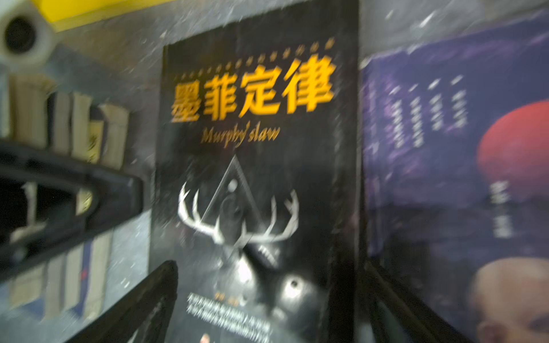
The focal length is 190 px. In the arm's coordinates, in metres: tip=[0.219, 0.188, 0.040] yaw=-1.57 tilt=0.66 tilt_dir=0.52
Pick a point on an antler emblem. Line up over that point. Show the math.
Antler emblem: pixel (246, 236)
Spot straight below the gripper: (283, 261)
Gap right in the picture ≈ -0.025 m
Gap up in the picture ≈ 0.011 m
Picture right, in the arm's axes = (cos(yaw), sin(yaw)) = (cos(-1.57), sin(-1.57)) = (0.001, -1.000)
Picture up, in the arm's axes = (-sin(yaw), cos(yaw)) = (1.000, 0.001)
Move = gap right × picture right + gap up × picture up = -0.025 × (0.001, -1.000) + 0.011 × (1.000, 0.001) = (0.011, 0.025) m
Goal = tip + move = (0.219, 0.188) + (0.011, 0.025) = (0.230, 0.213) m
Distance to move = √(0.011² + 0.025²) = 0.027 m
Lined up already (within 0.02 m)? 0.027 ≥ 0.02, so no
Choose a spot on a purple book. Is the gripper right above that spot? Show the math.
Purple book: pixel (463, 166)
Spot straight below the gripper: (283, 261)
Gap right in the picture ≈ 0.091 m
Gap up in the picture ≈ 0.052 m
Picture right, in the arm's axes = (cos(yaw), sin(yaw)) = (cos(-1.57), sin(-1.57)) = (0.001, -1.000)
Picture up, in the arm's axes = (-sin(yaw), cos(yaw)) = (1.000, 0.001)
Move = gap right × picture right + gap up × picture up = 0.091 × (0.001, -1.000) + 0.052 × (1.000, 0.001) = (0.052, -0.091) m
Goal = tip + move = (0.219, 0.188) + (0.052, -0.091) = (0.271, 0.097) m
Distance to move = √(0.052² + (-0.091)²) = 0.105 m
Lined up (within 0.02 m)? 0.105 ≥ 0.02, so no
